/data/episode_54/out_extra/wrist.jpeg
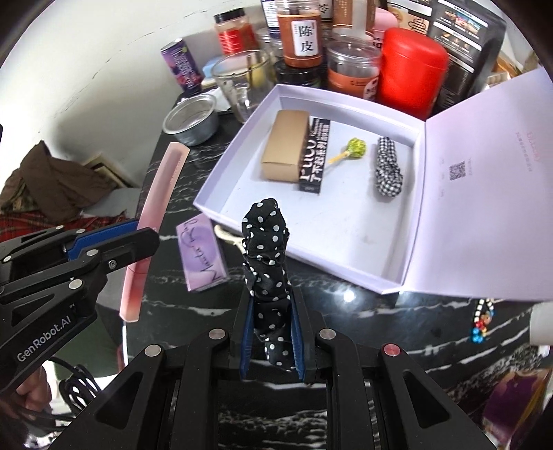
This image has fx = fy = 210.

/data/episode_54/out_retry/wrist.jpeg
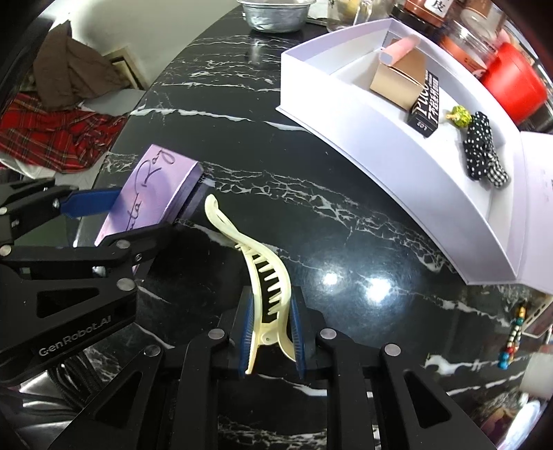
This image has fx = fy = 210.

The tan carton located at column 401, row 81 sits 12.1 centimetres from the camera.
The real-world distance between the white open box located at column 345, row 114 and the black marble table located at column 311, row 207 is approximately 6.5 centimetres.
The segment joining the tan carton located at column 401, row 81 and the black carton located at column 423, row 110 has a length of 3.3 centimetres.
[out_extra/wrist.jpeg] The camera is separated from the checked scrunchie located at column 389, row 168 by 22.2 centimetres.
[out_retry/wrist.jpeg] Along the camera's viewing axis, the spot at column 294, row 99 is 13.0 centimetres out.
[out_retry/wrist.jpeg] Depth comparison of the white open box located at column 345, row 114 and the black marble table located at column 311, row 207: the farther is the black marble table.
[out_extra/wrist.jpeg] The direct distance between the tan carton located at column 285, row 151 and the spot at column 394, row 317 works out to 22.7 centimetres.
